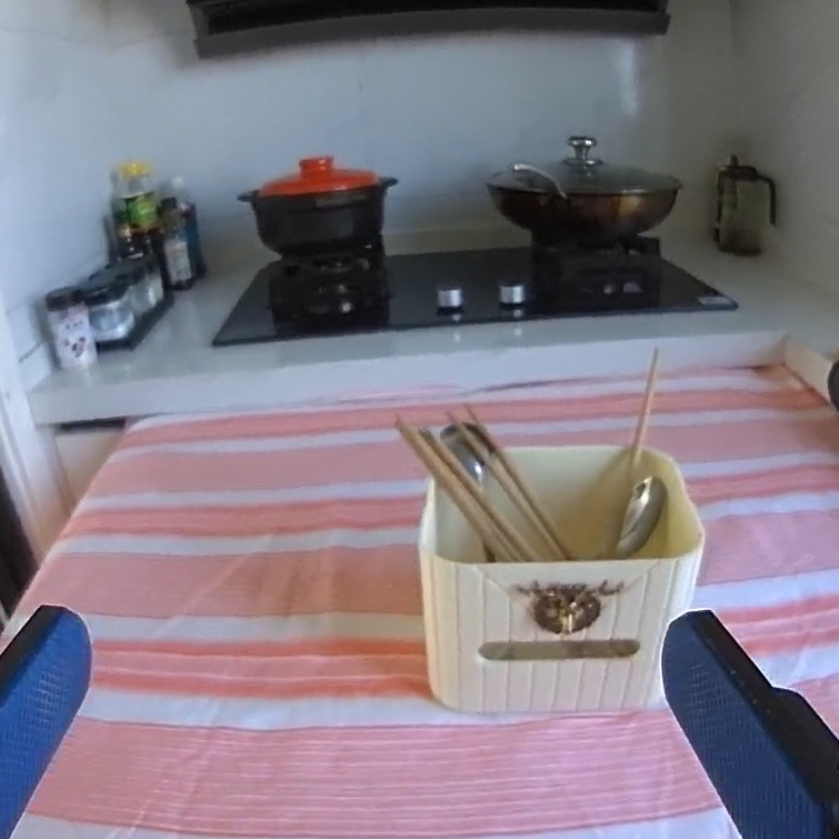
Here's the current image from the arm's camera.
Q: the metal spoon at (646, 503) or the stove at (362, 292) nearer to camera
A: the metal spoon
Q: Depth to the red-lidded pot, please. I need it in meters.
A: 0.975 metres
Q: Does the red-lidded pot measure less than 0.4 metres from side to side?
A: yes
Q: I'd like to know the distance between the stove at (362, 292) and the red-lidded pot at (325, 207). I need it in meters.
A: 0.143 metres
